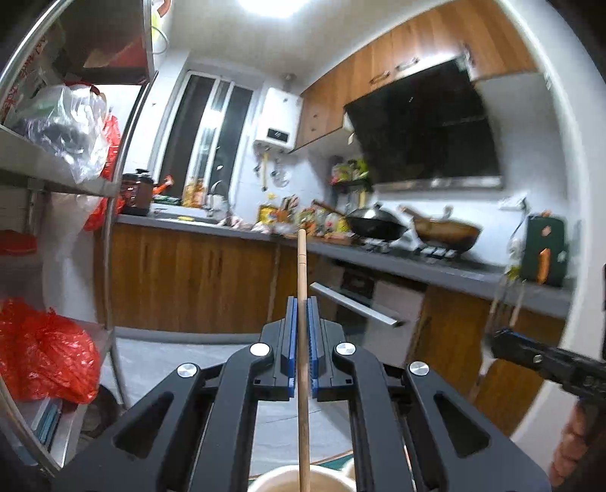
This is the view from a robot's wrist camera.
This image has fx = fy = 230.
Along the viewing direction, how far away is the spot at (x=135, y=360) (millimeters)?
Around 966 mm.
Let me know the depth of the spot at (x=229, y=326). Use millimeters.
Around 1443 mm.
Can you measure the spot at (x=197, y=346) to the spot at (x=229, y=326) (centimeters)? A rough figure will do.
Around 27 cm.
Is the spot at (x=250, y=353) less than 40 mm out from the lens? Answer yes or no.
No.
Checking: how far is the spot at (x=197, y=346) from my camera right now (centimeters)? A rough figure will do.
Around 134 cm.
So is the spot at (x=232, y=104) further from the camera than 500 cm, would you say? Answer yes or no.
No.
